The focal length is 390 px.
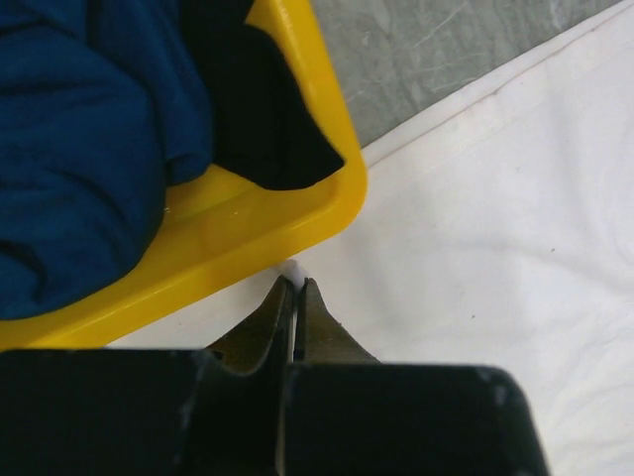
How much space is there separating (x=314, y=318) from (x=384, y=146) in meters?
0.124

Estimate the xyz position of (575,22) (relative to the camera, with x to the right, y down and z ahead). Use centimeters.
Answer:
(13.9, -11.7, 20.6)

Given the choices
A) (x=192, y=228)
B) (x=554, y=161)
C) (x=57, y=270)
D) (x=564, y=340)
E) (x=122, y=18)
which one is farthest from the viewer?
(x=564, y=340)

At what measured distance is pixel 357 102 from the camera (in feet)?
0.614

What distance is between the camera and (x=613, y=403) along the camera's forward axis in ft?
1.055

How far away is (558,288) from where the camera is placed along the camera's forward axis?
0.862ft

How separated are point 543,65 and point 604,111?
0.056 meters

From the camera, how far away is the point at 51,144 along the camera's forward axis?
0.111 meters

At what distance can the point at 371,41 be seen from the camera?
7.11 inches

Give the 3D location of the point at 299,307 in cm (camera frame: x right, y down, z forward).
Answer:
(-0.5, 2.0, 11.4)

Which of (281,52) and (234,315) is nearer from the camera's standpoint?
(281,52)

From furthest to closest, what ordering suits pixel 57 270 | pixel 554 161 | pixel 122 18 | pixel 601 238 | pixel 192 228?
pixel 601 238 → pixel 554 161 → pixel 192 228 → pixel 57 270 → pixel 122 18

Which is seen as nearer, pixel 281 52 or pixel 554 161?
pixel 281 52

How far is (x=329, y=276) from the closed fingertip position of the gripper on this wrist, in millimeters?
64

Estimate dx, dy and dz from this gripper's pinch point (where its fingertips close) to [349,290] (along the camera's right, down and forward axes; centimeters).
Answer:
(2.5, 1.0, 6.9)

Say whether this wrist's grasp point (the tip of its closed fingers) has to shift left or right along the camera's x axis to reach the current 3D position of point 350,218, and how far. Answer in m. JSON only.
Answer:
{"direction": "right", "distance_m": 0.018}

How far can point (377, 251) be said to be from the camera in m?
0.215

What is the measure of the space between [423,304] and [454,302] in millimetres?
22

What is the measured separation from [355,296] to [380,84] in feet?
0.368

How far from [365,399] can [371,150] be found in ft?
0.580

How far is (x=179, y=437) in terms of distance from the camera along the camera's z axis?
1.28 inches

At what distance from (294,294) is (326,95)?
64 mm

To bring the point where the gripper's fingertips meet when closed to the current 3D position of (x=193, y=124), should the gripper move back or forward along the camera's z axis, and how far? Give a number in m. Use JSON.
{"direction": "back", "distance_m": 0.026}

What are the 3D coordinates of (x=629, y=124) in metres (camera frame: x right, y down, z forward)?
(0.194, -0.072, 0.237)

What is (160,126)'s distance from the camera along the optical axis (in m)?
0.124

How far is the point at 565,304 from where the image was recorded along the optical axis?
0.885ft

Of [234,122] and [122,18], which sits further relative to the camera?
[234,122]
